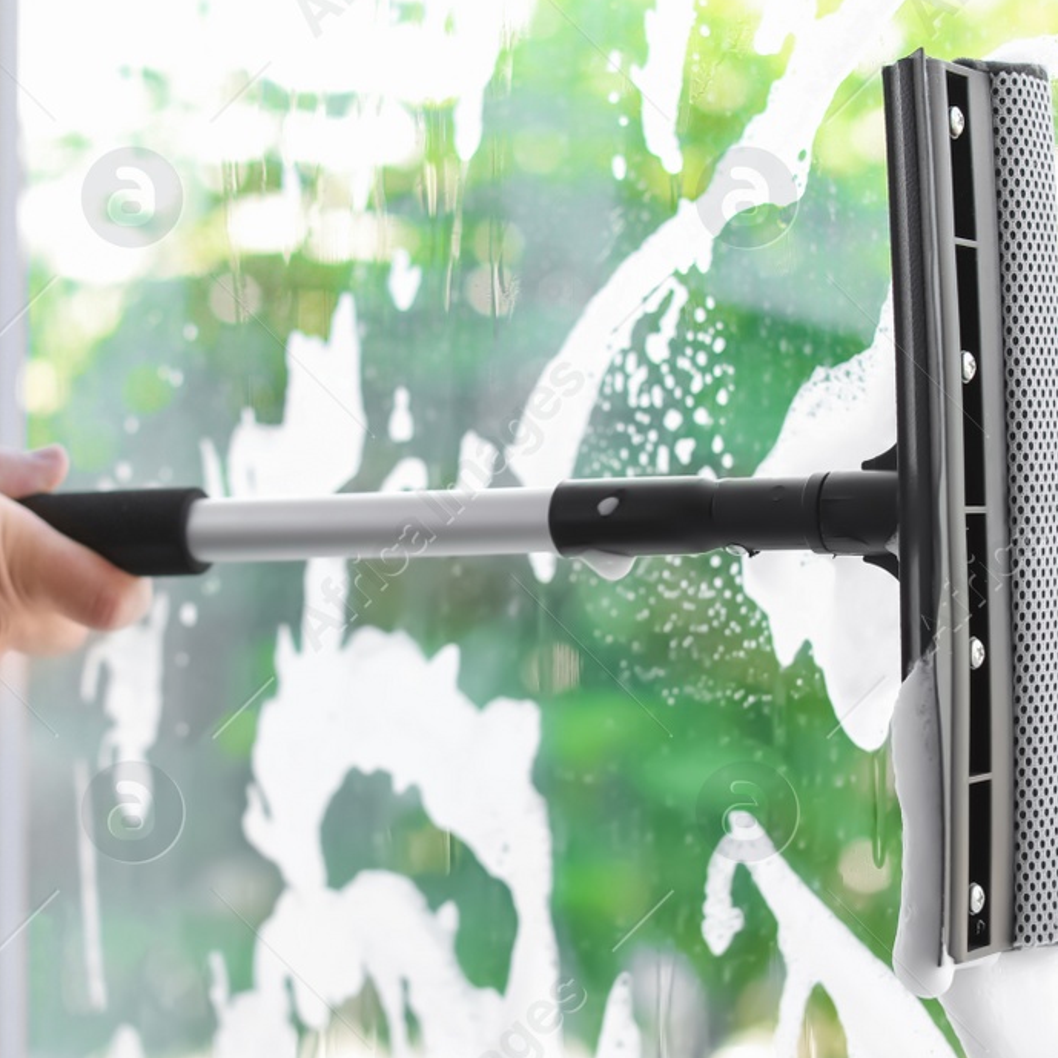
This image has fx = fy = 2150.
The silver extendable pole seen at <373, 525> has a depth from the camera of 25 inches.
From the lens, the black squeegee handle seen at <489, 522> is about 24 inches away.
The picture puts the squeegee seen at <871, 510> at a depth of 21 inches.
